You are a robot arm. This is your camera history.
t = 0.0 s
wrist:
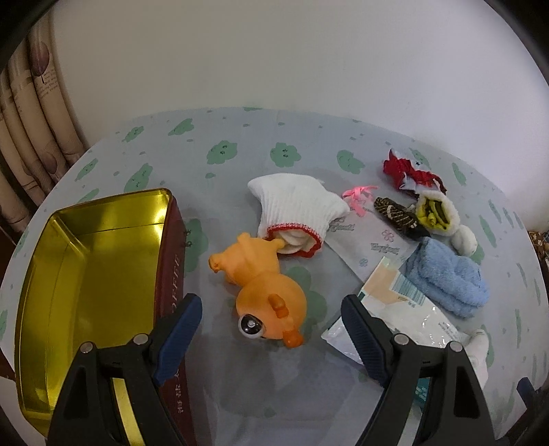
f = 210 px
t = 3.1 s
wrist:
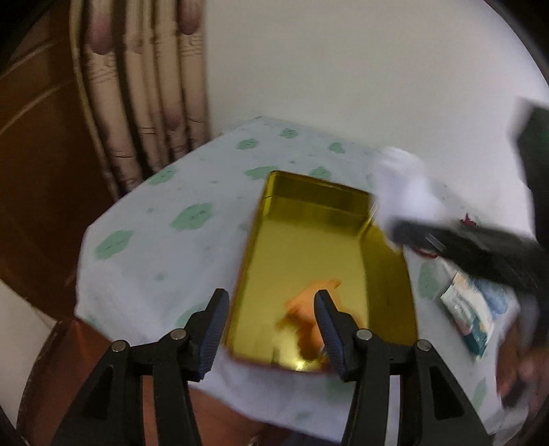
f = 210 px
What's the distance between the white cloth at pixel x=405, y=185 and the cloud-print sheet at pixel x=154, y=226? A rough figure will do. roughly 11 in
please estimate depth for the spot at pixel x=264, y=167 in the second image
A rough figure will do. Maybe 15 in.
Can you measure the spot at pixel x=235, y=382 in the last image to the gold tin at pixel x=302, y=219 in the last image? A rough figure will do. Roughly 9 in in a straight line.
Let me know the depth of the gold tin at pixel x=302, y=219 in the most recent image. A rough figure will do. It's roughly 12 in from the lens.
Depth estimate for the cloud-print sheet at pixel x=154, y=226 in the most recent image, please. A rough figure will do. Estimated at 10 in.
